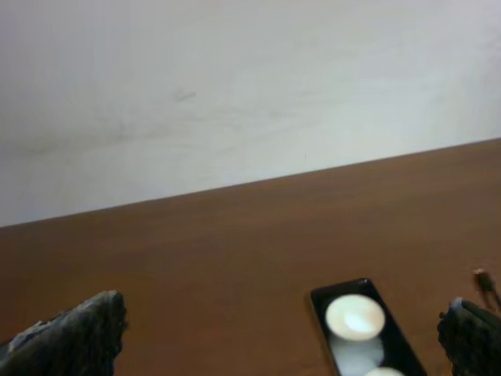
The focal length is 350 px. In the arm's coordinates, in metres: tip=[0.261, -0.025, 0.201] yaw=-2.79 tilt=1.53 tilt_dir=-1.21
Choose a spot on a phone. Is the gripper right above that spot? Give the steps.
Phone: at (369, 359)
Going straight down, the gripper lands: below the image
Offset right in the image ~ 0.045 m
Offset up in the image ~ 0.132 m
Image right, in the arm's axes = (cos(yaw), sin(yaw)) = (cos(-2.79), sin(-2.79)) = (-0.939, -0.344)
Image up, in the arm's axes = (-sin(yaw), cos(yaw)) = (0.344, -0.939)
Move = offset right * image right + offset up * image up = 0.045 * (-0.939, -0.344) + 0.132 * (0.344, -0.939) = (0.003, -0.139) m
Goal = tip + move = (0.261, -0.025) + (0.003, -0.139) = (0.264, -0.164) m
Length of the move = sqrt(0.003**2 + (-0.139)**2) = 0.139 m
Lined up (within 0.02 m)? 0.139 >= 0.02, so no
